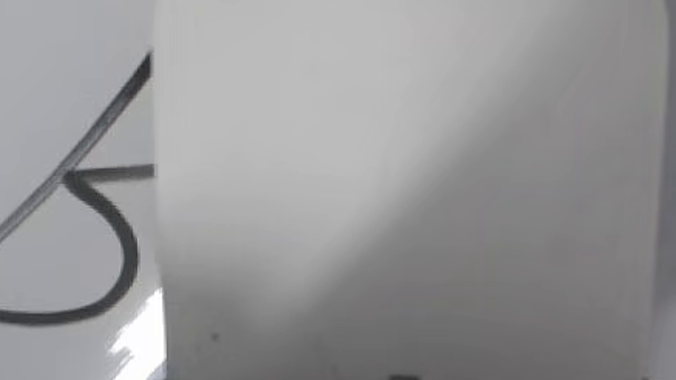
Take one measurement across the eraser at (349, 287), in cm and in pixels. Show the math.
Actual size: about 6.1 cm
Opposite edges: (164, 287), (652, 287)
Apparent size = 652 - 164 = 488 px
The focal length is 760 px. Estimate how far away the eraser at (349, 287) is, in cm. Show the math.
Distance from the camera = focal length * actual size / apparent size = 760 * 6.1 / 488 = 9.5 cm
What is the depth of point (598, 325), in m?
0.095
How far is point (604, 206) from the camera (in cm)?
9.3
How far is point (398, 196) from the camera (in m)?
0.092
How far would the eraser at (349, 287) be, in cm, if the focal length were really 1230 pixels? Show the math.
Distance from the camera = focal length * actual size / apparent size = 1230 * 6.1 / 488 = 15.4 cm
